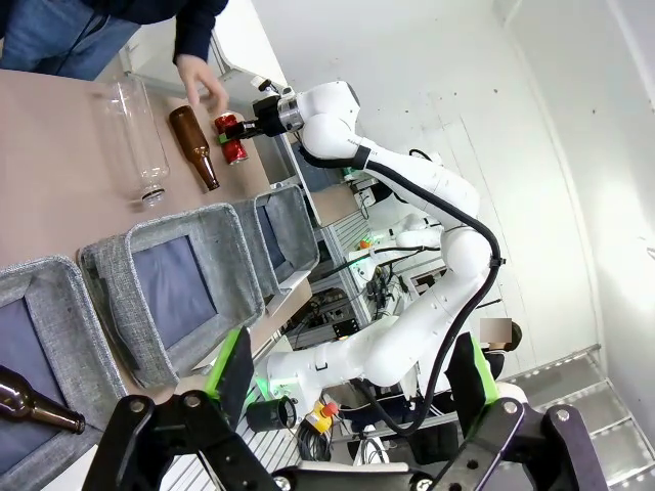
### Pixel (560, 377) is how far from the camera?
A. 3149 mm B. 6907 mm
A

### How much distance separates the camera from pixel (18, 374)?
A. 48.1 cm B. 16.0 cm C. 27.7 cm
C

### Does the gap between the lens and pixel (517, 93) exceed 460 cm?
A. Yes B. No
B

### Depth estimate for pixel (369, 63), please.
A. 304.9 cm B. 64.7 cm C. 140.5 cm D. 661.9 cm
A

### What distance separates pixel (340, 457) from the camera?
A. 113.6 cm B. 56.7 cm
A

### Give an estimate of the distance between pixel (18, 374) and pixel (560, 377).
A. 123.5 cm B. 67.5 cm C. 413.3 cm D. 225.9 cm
C

